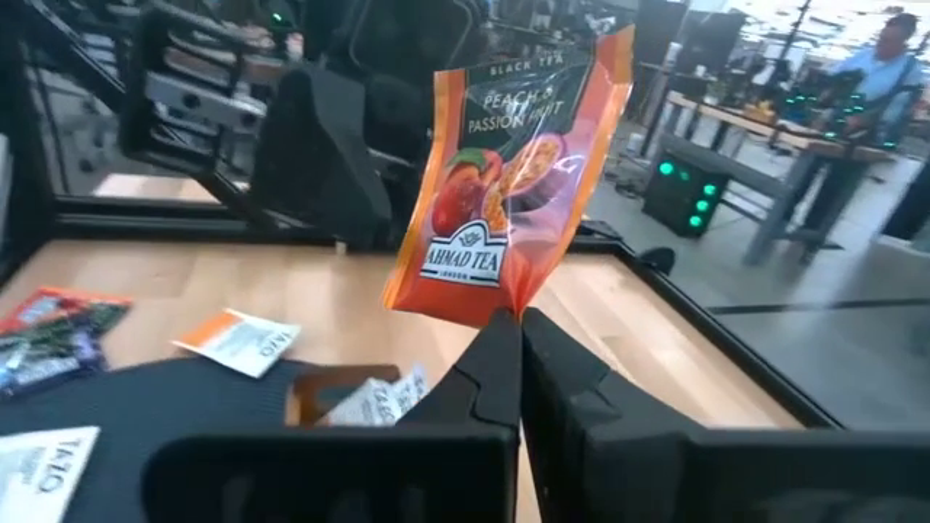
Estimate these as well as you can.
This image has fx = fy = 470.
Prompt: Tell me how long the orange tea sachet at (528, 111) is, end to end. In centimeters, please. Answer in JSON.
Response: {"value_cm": 7.5}

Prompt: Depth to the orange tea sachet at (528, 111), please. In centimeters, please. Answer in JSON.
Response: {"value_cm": 12.4}

